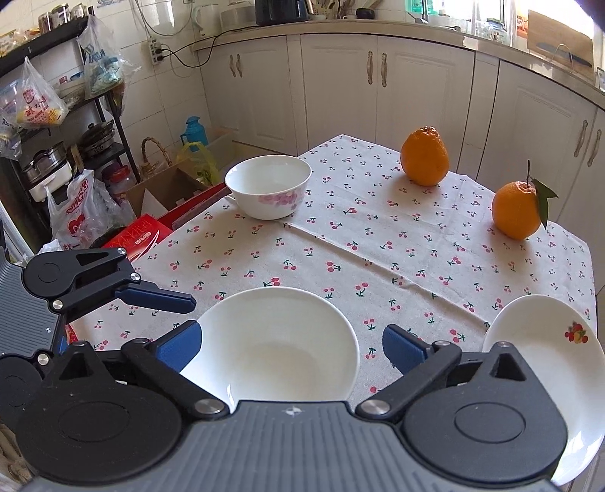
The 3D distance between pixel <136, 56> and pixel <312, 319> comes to 180 cm.
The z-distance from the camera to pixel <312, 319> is 17 cm.
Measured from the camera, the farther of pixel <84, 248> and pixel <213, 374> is pixel <84, 248>.
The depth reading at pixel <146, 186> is 96 cm.
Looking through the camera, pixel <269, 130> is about 149 cm away.
